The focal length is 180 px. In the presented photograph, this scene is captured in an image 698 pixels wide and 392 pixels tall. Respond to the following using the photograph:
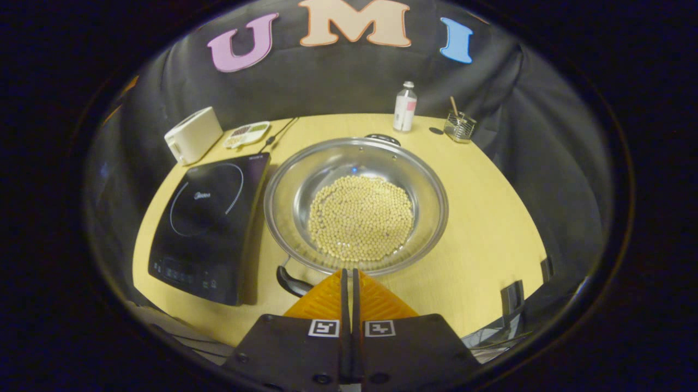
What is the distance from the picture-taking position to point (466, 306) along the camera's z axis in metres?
0.185

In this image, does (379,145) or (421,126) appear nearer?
(379,145)

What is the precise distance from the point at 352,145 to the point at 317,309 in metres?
0.319

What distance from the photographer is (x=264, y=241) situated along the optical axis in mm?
272

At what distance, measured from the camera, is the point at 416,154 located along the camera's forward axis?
1.433 feet

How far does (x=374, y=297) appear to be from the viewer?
0.098m

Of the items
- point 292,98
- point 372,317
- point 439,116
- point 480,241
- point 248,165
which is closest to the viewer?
point 372,317

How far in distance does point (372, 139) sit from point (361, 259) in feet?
0.829

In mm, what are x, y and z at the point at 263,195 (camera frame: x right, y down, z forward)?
(-177, -9, 334)

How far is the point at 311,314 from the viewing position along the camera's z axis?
78mm

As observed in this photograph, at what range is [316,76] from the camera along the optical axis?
1.486 feet

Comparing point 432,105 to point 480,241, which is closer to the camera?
point 480,241

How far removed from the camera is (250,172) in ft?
1.027

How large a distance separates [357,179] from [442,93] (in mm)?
590

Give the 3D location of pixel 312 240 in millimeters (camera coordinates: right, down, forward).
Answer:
(-58, 74, 268)

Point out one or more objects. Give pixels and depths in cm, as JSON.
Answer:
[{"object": "yellow worktop", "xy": [491, 218], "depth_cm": 29.7}, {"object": "pot", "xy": [355, 204], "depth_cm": 32.0}, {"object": "induction cooktop", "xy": [209, 226], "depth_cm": 22.7}]

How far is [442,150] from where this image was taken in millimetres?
456

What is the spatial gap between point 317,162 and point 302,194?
75 mm
